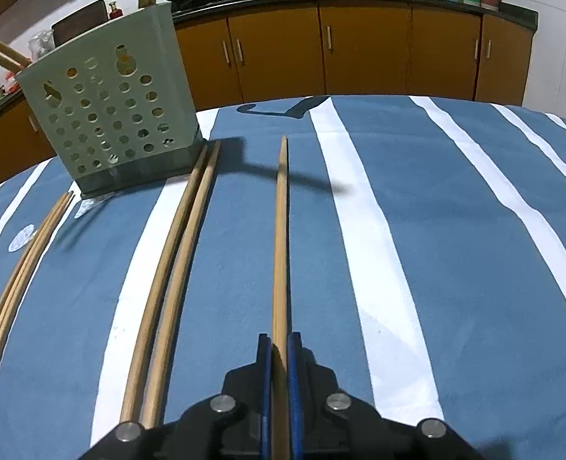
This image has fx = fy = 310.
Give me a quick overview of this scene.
Several thin wooden sticks lie on a striped cloth, with a gripper reaching in from the bottom edge. A container full of holes stands at the upper left. Behind the table there are cabinets under a dark counter.
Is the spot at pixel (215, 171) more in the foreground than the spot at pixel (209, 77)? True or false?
True
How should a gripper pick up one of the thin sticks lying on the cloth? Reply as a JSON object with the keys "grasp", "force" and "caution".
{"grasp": "close the fingers across the stick near its middle", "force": "gentle but firm", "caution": "avoid dragging the cloth or bending the stick"}
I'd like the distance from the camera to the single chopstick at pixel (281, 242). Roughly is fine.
Approximately 17 centimeters.
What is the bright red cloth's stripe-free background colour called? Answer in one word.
Blue
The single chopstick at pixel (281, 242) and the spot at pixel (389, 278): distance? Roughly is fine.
I'd say 6 centimeters.
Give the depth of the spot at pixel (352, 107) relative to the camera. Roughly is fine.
Estimated at 32 centimeters.
